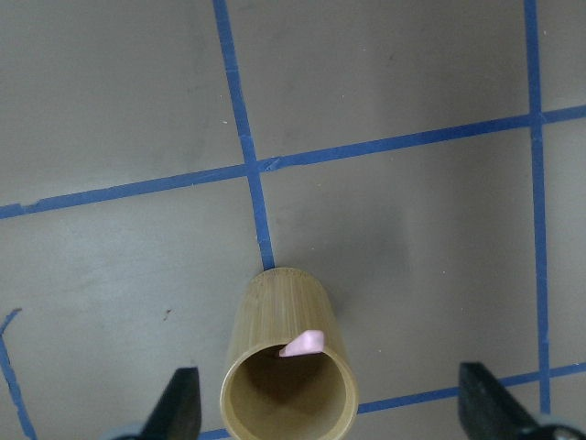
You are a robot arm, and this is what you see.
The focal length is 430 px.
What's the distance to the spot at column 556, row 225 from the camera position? About 0.367 metres
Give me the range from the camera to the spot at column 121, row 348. About 0.374 metres
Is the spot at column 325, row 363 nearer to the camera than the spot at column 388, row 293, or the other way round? The spot at column 325, row 363
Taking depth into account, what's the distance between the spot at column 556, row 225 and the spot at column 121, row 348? About 0.394 metres
